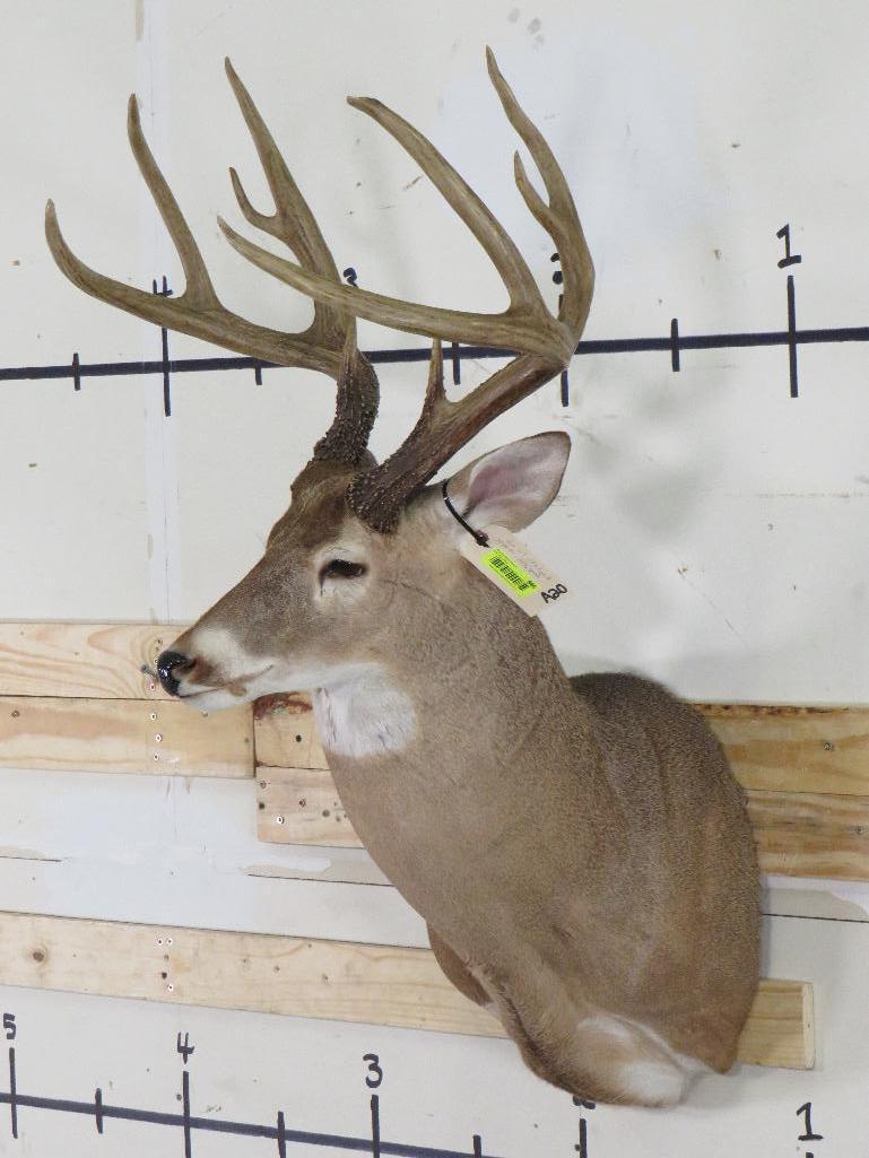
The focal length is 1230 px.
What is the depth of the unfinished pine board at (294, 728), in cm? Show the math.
Endpoints: (290, 695), (290, 769)
Actual size ≈ 14.7 cm
Apparent size = 769 − 695 = 74 px
Distance from the camera = focal length × actual size / apparent size = 1230 × 14.7 / 74 = 244.3 cm
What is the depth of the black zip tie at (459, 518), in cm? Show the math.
Endpoints: (441, 484), (488, 548)
Actual size ≈ 11.6 cm
Apparent size = √((488 − 441)² + (548 − 484)²) = 79 px
Distance from the camera = focal length × actual size / apparent size = 1230 × 11.6 / 79 = 180.6 cm
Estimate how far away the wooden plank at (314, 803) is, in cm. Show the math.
Endpoints: (257, 832), (355, 832)
Actual size ≈ 19.6 cm
Apparent size = 355 − 257 = 98 px
Distance from the camera = focal length × actual size / apparent size = 1230 × 19.6 / 98 = 246.0 cm
